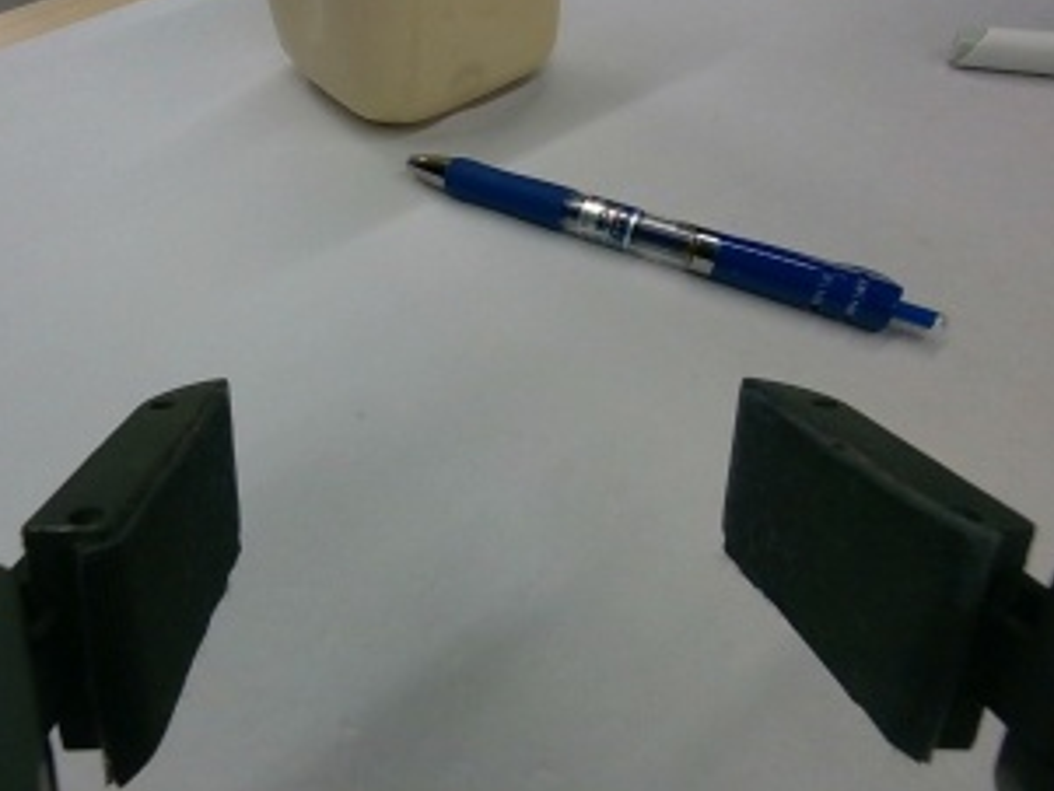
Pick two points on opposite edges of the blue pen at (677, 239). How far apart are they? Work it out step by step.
Actual span ≈ 14.8 cm
Edge pixels: (417, 156), (940, 324)
Span in the image = √((940 − 417)² + (324 − 156)²) = 549 px
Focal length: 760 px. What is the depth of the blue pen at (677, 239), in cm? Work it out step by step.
Depth = focal length × actual span / span in the image = 760 × 14.8 / 549 = 20.5 cm
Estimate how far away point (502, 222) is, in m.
0.226
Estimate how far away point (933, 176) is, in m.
0.226
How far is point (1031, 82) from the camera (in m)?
0.254
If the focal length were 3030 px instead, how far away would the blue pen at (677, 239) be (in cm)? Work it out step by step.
Depth = focal length × actual span / span in the image = 3030 × 14.8 / 549 = 81.7 cm
